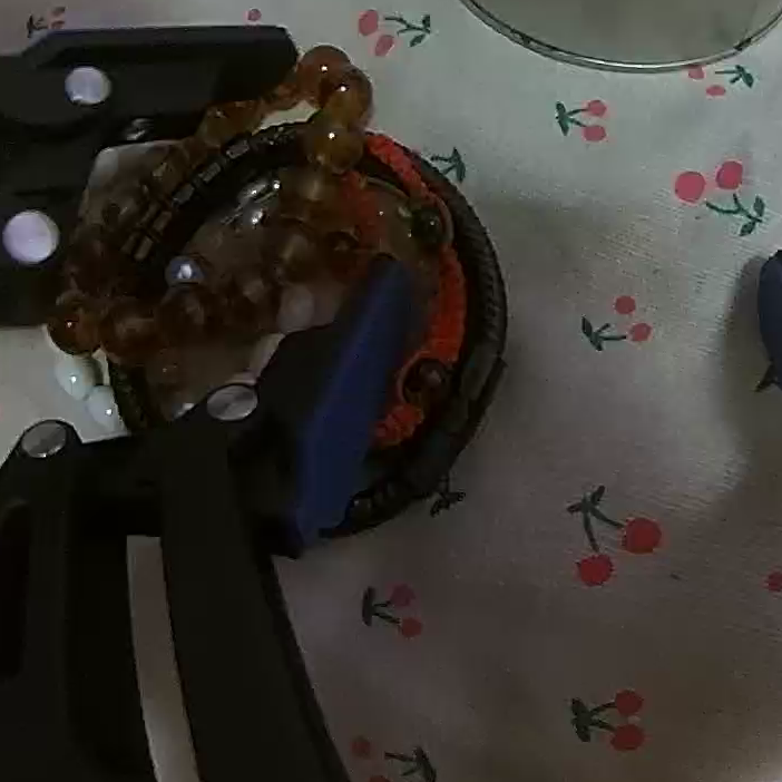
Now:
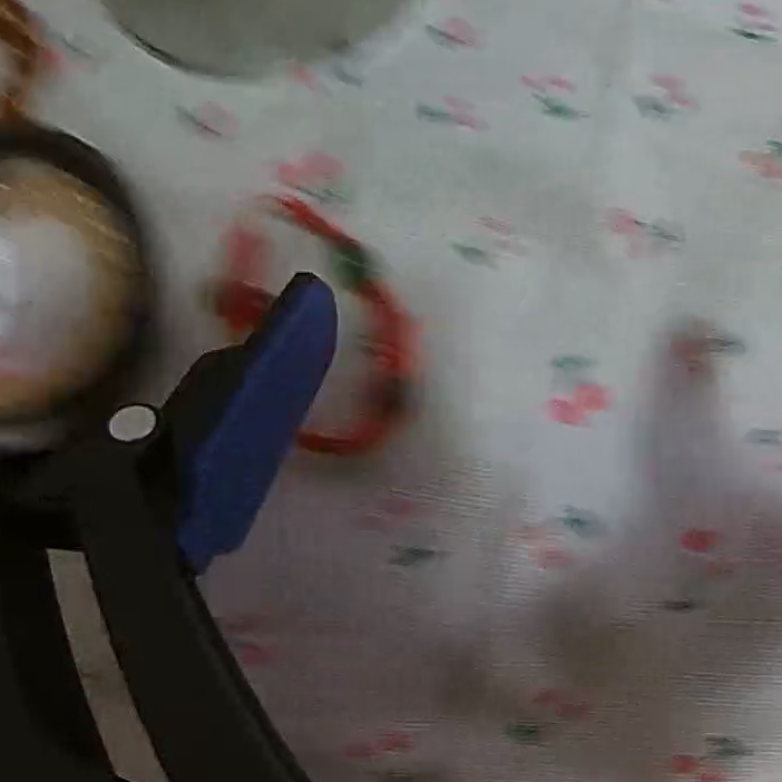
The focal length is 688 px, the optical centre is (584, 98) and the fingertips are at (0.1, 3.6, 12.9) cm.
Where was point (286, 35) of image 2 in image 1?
[680, 25]
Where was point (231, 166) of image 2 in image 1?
[621, 177]
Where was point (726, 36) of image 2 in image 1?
out of view
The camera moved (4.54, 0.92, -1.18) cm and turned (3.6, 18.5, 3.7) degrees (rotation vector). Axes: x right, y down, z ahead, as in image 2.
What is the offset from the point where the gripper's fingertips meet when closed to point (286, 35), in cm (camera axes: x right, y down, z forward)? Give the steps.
In image 1: (680, 25)
Lens distortion: too large to triangulate
Estimated depth: about 14.9 cm
Right of the camera: about -6.9 cm
Down from the camera: about -1.5 cm
From the fingertips = (right, down, depth) - fingertips = (-6.9, -1.5, 14.9) - (0.1, 3.6, 12.9) = (-7.0, -5.1, 2.0) cm
Between the fingers? no
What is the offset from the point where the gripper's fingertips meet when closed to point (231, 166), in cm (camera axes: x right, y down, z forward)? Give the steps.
In image 1: (621, 177)
Lens distortion: too large to triangulate
Estimated depth: about 14.0 cm
Right of the camera: about -8.0 cm
Down from the camera: about 1.5 cm
From the fingertips = (right, down, depth) - fingertips = (-8.0, 1.5, 14.0) - (0.1, 3.6, 12.9) = (-8.1, -2.1, 1.1) cm
Between the fingers? no
